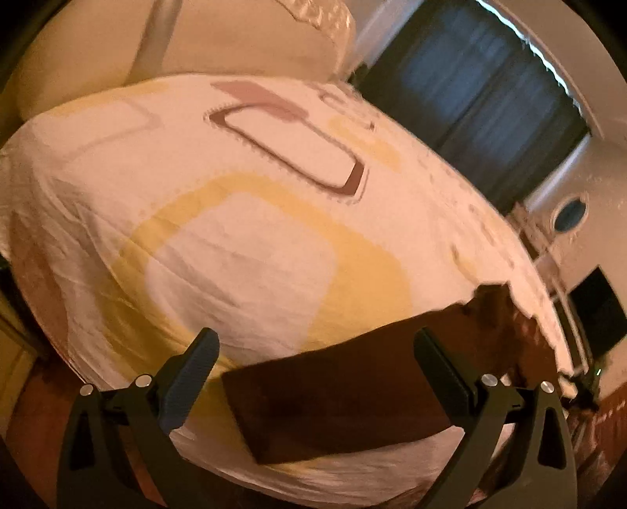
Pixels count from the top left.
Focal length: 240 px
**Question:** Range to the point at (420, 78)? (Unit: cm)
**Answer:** 194.9 centimetres

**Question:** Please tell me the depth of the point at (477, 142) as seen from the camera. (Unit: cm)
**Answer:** 217.9 centimetres

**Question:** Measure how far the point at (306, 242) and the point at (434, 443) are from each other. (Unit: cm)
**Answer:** 20.1 centimetres

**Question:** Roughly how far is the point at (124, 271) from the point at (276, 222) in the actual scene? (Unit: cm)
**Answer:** 12.3 centimetres

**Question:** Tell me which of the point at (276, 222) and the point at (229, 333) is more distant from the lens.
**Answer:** The point at (276, 222)

